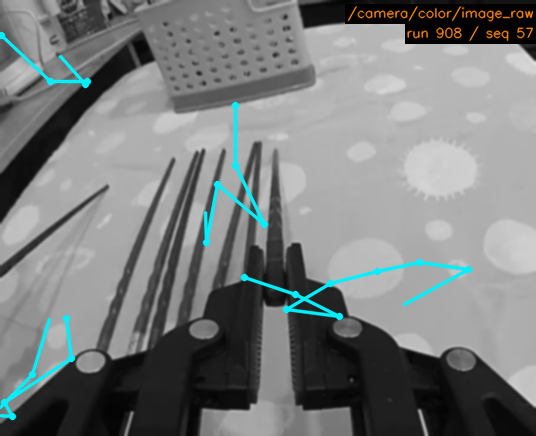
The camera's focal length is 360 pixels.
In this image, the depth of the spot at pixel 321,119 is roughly thirty-six centimetres.
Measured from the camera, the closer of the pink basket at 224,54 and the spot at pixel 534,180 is the spot at pixel 534,180.
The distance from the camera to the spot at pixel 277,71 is forty centimetres.
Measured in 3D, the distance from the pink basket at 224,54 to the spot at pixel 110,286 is twenty-eight centimetres.
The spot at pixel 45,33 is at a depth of sixty-five centimetres.
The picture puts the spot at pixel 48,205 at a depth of thirty-nine centimetres.
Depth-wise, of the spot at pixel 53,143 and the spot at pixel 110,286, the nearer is the spot at pixel 110,286.
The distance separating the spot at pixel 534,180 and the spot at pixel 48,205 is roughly fifty centimetres.
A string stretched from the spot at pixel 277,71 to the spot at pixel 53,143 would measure forty centimetres.
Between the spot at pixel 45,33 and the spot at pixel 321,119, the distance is seventy-two centimetres.
